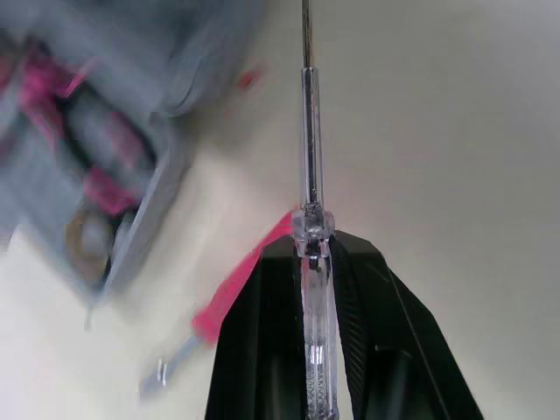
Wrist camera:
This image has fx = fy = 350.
the surface at (x=258, y=78)/the surface at (x=103, y=52) farther from lens ... The surface at (x=103, y=52).
the surface at (x=60, y=80) depth value ... 16.8 cm.
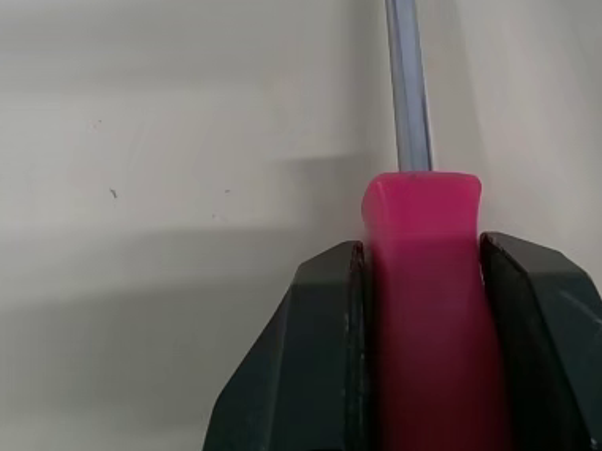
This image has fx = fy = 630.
the nut driver at (x=412, y=214) depth value ... 9.0 cm.
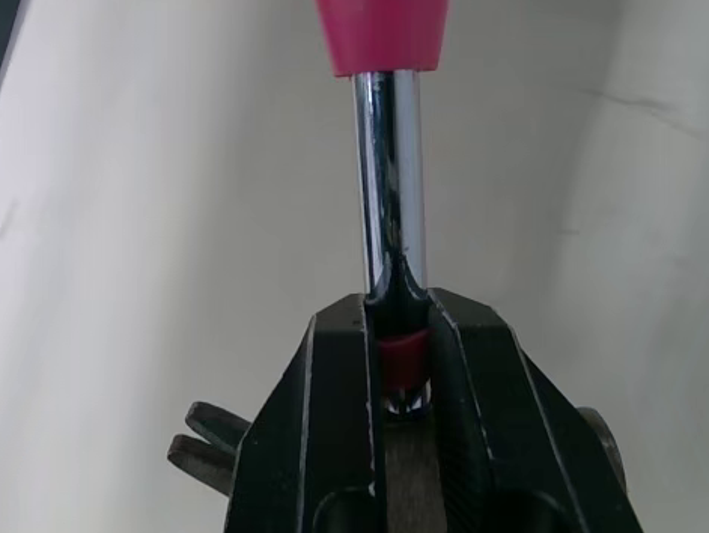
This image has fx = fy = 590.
the hammer at (x=387, y=169) depth value ... 8.6 cm.
